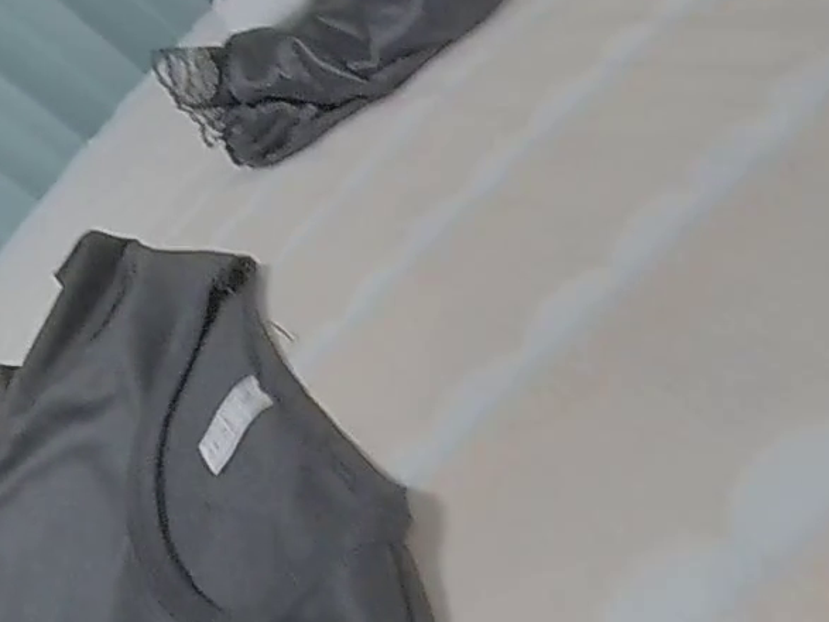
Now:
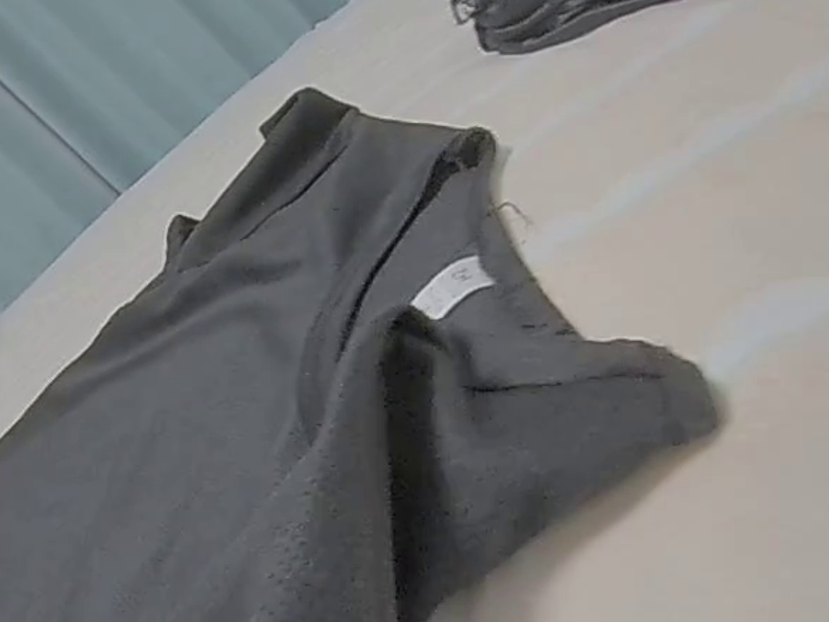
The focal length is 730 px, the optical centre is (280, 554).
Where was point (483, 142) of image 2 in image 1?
[245, 265]
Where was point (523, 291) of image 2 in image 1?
[297, 404]
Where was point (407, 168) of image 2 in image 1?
[187, 297]
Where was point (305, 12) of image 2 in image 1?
[75, 127]
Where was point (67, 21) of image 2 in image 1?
out of view
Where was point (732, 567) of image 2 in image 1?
[470, 599]
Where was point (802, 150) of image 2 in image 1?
[491, 236]
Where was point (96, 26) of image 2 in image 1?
out of view
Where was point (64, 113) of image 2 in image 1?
out of view
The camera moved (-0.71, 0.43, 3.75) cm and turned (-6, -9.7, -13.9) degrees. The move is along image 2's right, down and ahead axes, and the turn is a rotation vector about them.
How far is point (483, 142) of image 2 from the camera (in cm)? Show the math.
Same point in image 1: (245, 265)
Lens distortion: too large to triangulate
Depth by eye ≈ 23.7 cm
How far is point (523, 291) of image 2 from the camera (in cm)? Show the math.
Same point in image 1: (297, 404)
Lens distortion: too large to triangulate
Depth by eye ≈ 17.2 cm
